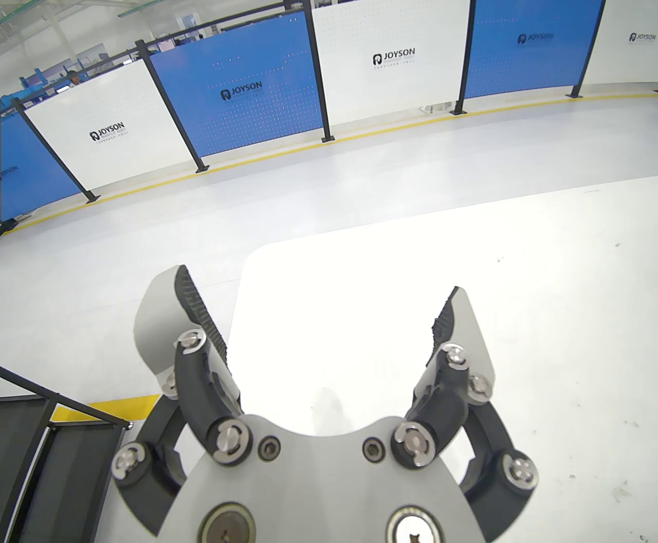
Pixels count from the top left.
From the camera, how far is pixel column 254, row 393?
The depth is 25 cm.

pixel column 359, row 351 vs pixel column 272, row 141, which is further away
Pixel column 272, row 141 is deeper.

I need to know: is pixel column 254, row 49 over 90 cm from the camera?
yep

